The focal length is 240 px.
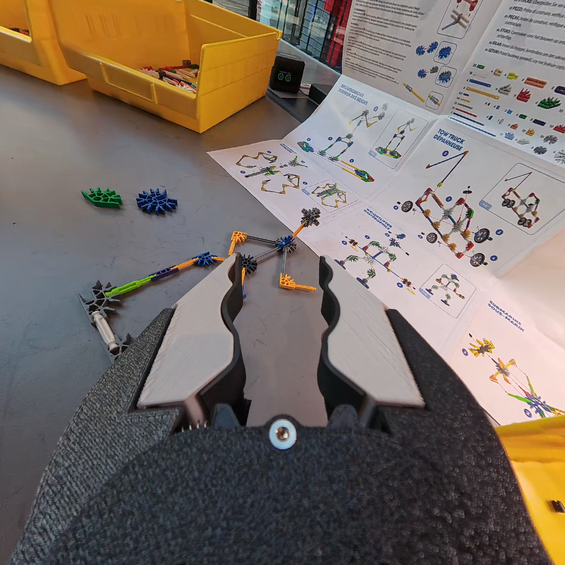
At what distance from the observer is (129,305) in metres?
0.181

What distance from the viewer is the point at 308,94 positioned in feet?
1.929

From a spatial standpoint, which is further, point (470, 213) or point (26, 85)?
point (26, 85)

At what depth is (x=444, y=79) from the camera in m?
0.289

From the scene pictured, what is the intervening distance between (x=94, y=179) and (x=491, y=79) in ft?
1.455

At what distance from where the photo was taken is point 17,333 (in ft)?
0.504

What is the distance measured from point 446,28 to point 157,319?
423 mm

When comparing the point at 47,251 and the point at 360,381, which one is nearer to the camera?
the point at 360,381

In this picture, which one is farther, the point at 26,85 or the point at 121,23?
the point at 121,23

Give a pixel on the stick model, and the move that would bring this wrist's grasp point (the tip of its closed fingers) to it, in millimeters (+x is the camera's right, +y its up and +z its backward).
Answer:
[270,254], offset (-12, 15, -89)

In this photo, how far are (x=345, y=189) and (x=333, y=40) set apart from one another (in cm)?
540.2

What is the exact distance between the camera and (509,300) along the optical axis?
27.9 centimetres

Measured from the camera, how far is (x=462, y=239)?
0.308 meters

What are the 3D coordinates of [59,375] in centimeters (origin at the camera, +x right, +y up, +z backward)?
(-13.7, -5.7, -14.6)

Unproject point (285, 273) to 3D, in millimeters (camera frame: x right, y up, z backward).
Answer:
(3, 8, -228)

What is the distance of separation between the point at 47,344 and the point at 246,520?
0.606 ft

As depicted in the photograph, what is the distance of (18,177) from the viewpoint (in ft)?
0.758

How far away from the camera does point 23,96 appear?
31.4cm
